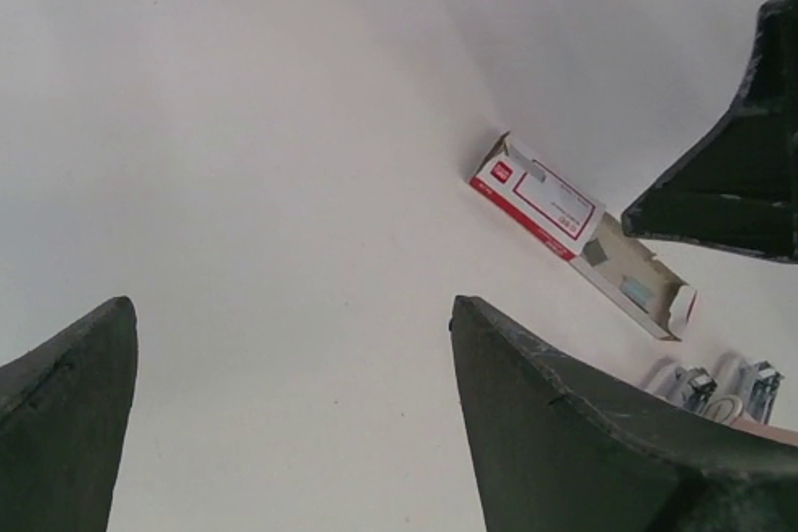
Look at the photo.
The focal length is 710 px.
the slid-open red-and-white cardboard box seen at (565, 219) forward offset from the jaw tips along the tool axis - 16 centimeters
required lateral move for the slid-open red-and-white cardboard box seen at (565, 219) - right
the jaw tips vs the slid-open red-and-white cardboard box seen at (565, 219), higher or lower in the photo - lower
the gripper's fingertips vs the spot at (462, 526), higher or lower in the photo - higher
